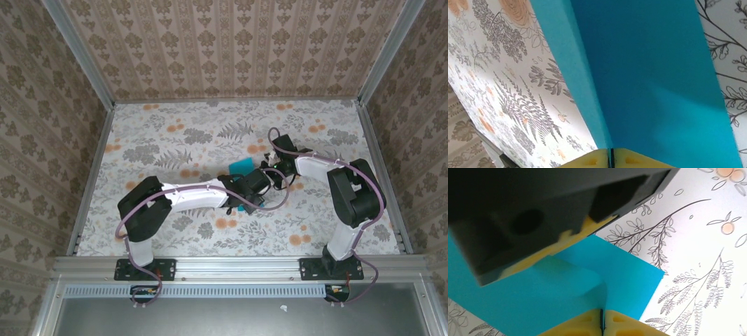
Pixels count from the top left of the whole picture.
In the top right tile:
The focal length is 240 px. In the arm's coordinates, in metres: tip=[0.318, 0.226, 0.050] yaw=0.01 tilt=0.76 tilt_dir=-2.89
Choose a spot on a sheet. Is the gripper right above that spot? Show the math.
Sheet: at (644, 42)
Going straight down, the gripper lands at: (652, 118)
Gap right in the picture ~ -0.008 m
Gap up in the picture ~ 0.036 m
Picture right, in the arm's axes = (cos(yaw), sin(yaw)) = (cos(0.01), sin(0.01)) = (1.000, 0.010)
Picture up, in the arm's axes = (-sin(yaw), cos(yaw)) = (-0.010, 1.000)
Move = gap right * picture right + gap up * picture up = -0.008 * (1.000, 0.010) + 0.036 * (-0.010, 1.000) = (-0.008, 0.036) m
Goal = tip + move = (0.318, 0.226) + (-0.008, 0.036) = (0.310, 0.262) m
Distance to move = sqrt((-0.008)**2 + 0.036**2) = 0.037 m
Lined up (within 0.02 m)? 0.037 >= 0.02, so no
